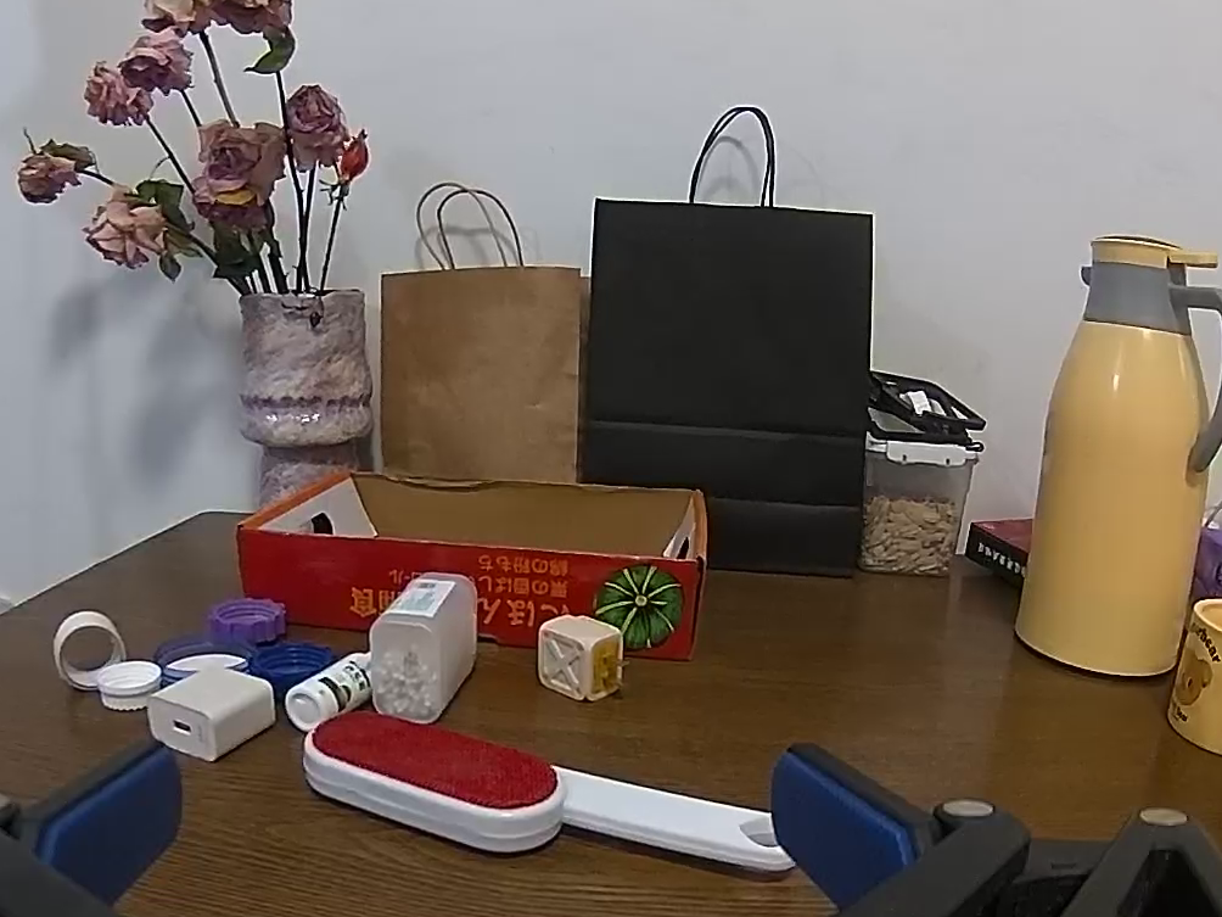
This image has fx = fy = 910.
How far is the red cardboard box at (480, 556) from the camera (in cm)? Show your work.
Actual size ≈ 32.5 cm
Opposite edges: (236, 535), (703, 576)
Apparent size = √((703 - 236)² + (576 - 535)²) = 469 px
Distance from the camera = focal length · actual size / apparent size = 910 · 32.5 / 469 = 63.1 cm
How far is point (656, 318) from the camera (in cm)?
76.8
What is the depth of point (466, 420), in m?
0.862
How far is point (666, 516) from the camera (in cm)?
78.7
